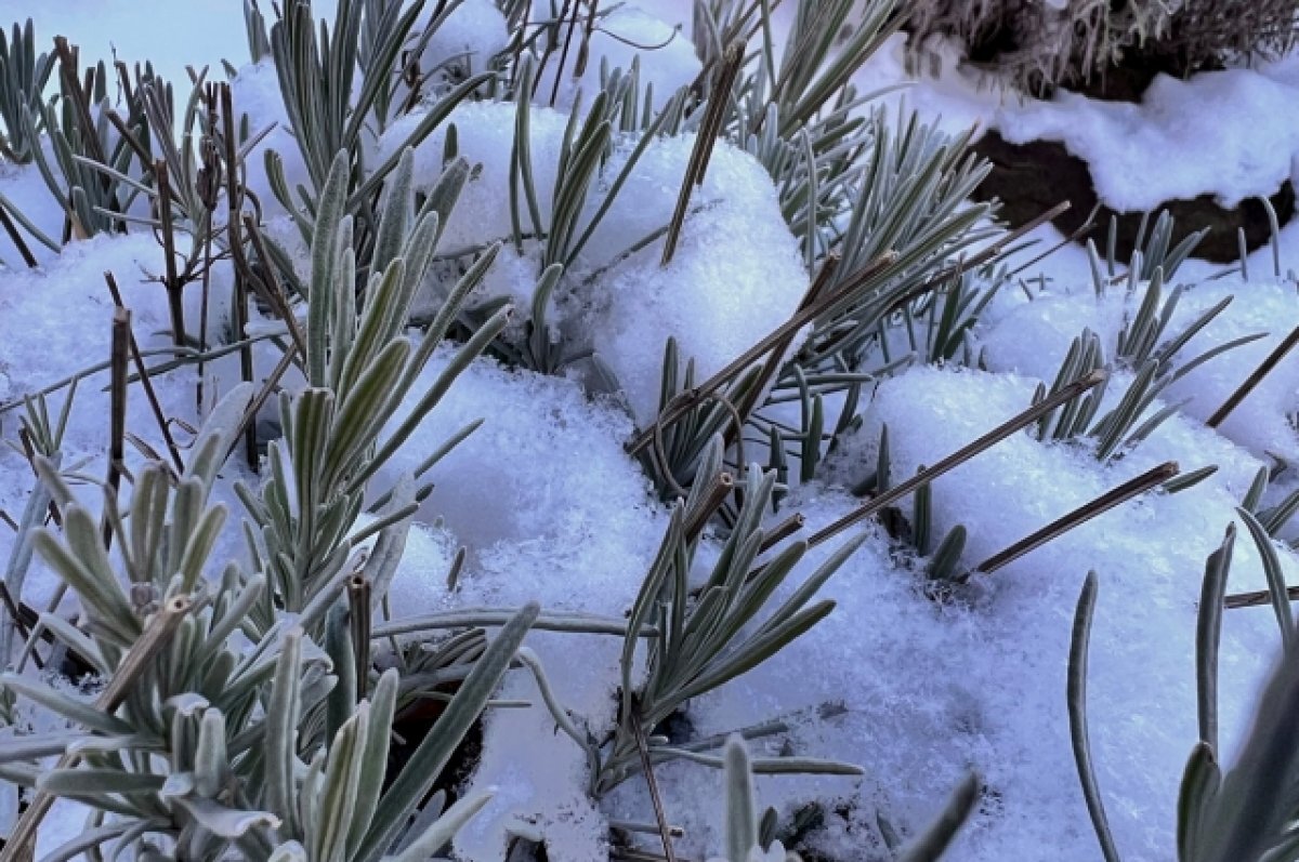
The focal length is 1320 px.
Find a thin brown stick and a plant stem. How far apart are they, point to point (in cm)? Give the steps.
Thin brown stick: pixel (238, 259), depth ~ 33.0 cm
Plant stem: pixel (961, 455), depth ~ 31.7 cm
Offset in the image plane ~ 18.4 cm
Depth offset = 33.0 - 31.7 = 1.3 cm
Total distance = sqrt(offset in the image plane**2 + depth offset**2) = sqrt(18.4**2 + 1.3**2) = 18.4 cm
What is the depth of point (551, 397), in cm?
38.9
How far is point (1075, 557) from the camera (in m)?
0.365
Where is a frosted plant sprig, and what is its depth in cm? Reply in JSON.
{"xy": [353, 390], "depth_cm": 24.9}
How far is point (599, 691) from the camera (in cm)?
32.6
